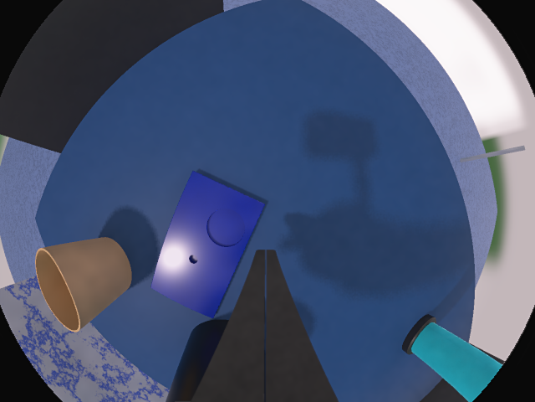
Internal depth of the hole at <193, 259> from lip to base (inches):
0.2in
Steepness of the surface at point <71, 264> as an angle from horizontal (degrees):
89°
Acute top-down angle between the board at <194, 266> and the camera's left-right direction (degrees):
65°
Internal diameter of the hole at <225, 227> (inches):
1.3in
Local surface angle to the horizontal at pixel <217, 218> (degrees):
1°
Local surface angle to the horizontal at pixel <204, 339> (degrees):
90°
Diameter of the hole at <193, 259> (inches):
0.3in
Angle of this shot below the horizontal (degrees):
83°
